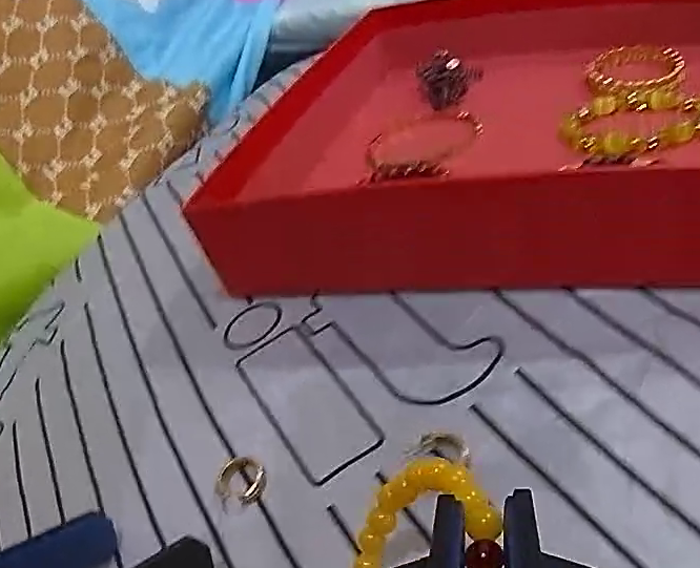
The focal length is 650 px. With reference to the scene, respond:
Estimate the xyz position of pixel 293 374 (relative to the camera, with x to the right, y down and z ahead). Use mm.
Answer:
(-21, 33, 239)

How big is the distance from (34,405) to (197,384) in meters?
0.099

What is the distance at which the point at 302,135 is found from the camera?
0.345 m

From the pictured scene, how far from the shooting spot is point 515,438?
0.607ft

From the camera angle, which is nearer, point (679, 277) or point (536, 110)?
point (679, 277)

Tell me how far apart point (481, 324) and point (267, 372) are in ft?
0.271

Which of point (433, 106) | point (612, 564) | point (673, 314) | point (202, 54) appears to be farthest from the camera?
point (202, 54)

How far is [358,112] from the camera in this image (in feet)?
1.308

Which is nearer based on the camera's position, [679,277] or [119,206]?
[679,277]

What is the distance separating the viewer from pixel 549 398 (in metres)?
0.192

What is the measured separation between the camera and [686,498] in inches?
5.89

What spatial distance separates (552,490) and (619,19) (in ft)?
1.028

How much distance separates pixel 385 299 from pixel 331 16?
0.337 metres

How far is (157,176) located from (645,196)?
1.194ft

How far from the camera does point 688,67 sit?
0.327 m

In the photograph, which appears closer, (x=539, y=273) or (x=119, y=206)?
(x=539, y=273)

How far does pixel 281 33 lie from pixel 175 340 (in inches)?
13.67

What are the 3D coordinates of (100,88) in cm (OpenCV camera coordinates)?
(-20.6, -15.9, 48.6)

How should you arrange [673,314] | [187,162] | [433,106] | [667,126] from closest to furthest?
1. [673,314]
2. [667,126]
3. [433,106]
4. [187,162]

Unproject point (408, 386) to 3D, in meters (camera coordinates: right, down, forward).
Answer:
(0.019, 0.034, 0.215)

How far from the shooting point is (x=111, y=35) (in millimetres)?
493

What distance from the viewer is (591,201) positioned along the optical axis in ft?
0.631

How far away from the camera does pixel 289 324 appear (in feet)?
0.861
